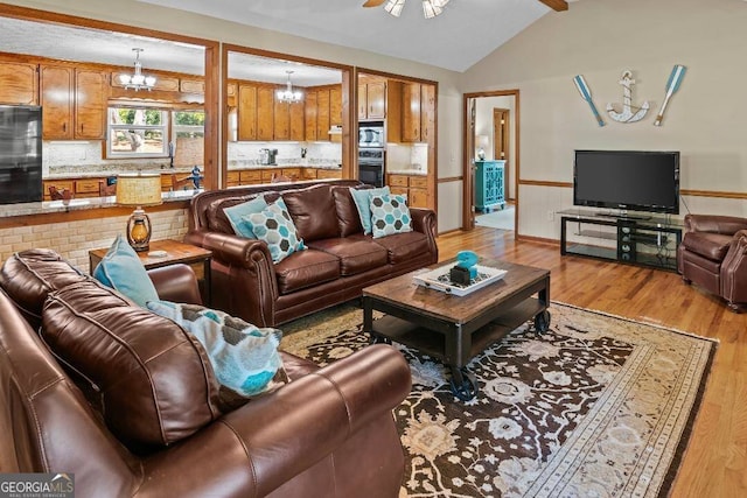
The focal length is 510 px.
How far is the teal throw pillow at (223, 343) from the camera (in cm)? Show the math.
Edge pixels: (148, 308), (280, 352)
True span ~ 38.8 cm
Span in pixels = sqrt((280 - 148)**2 + (352 - 308)**2) = 139 px
Depth = focal length * true span / span in pixels = 510 * 38.8 / 139 = 142.4 cm
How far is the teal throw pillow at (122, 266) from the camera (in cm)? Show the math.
Edge pixels: (101, 259), (160, 300)
True span ~ 26.1 cm
Span in pixels = sqrt((160 - 101)**2 + (300 - 259)**2) = 72 px
Depth = focal length * true span / span in pixels = 510 * 26.1 / 72 = 184.9 cm
